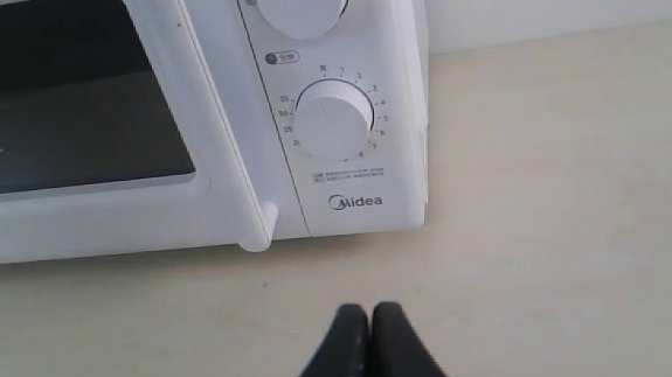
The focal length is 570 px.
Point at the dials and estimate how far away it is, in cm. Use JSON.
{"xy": [333, 121], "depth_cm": 32.8}
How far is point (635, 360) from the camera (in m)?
0.298
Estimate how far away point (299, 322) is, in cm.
36.1
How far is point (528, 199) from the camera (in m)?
0.420
